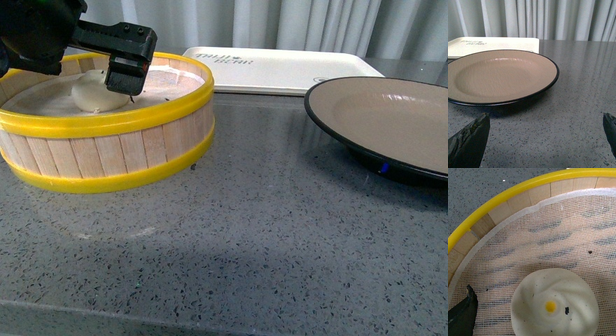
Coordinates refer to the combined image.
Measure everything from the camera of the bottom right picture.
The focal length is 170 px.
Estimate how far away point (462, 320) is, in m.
0.080
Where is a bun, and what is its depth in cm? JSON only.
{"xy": [553, 319], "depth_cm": 9.3}
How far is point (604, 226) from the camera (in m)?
0.140
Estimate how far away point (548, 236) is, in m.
0.145
